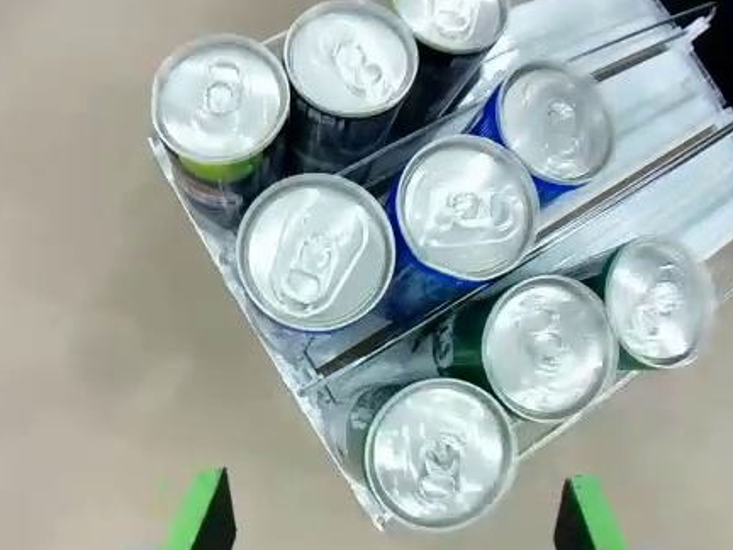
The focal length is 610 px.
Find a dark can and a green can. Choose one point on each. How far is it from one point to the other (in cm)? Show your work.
Dark can: at (348, 50), depth ≈ 22.1 cm
Green can: at (533, 343), depth ≈ 20.8 cm
Difference in the image plane ≈ 13.0 cm
Depth difference = 22.1 - 20.8 = 1.3 cm
Straight-line distance = sqrt(difference in the image plane^2 + depth difference^2) = sqrt(13.0^2 + 1.3^2) = 13.1 cm
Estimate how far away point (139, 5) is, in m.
0.33
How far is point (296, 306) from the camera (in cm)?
19.3
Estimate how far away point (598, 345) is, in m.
0.21
